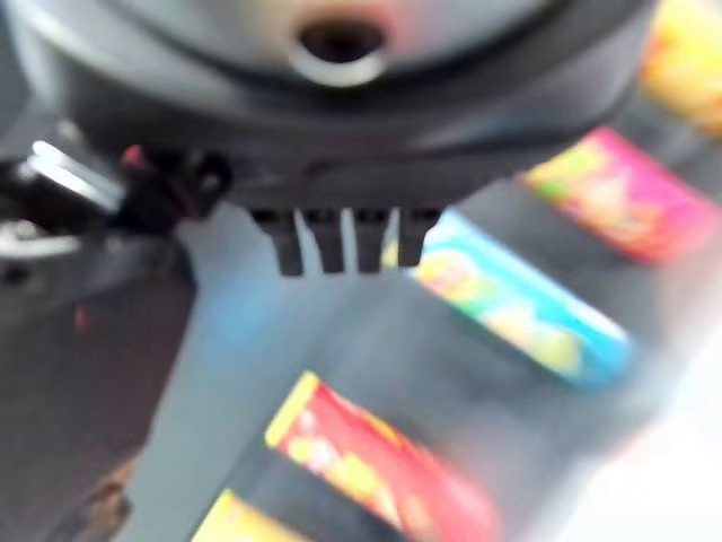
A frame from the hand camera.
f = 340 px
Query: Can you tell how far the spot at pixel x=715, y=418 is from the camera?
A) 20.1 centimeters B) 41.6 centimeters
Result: A
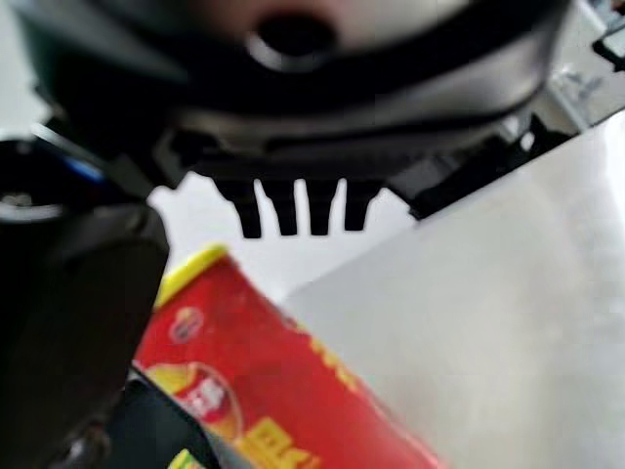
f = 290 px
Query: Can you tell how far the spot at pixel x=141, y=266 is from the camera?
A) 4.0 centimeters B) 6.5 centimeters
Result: B
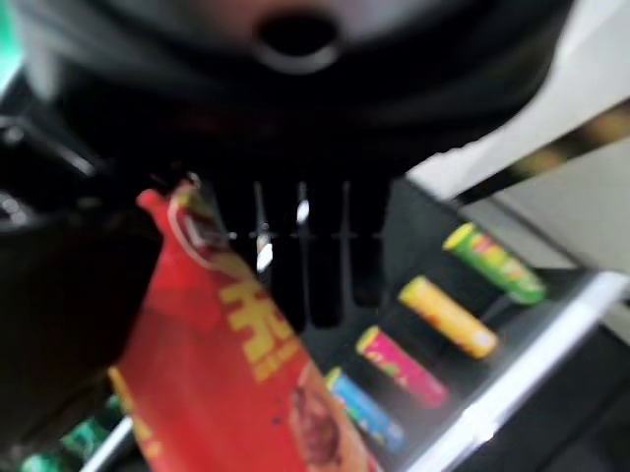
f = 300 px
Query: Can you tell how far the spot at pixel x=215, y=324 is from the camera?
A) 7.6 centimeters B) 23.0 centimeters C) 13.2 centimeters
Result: A
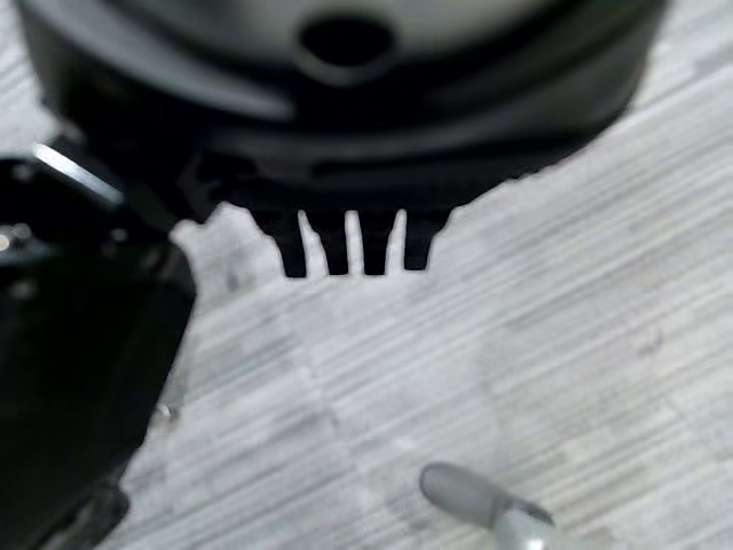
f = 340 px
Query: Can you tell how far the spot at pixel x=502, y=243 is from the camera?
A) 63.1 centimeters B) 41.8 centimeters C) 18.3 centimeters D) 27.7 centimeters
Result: A
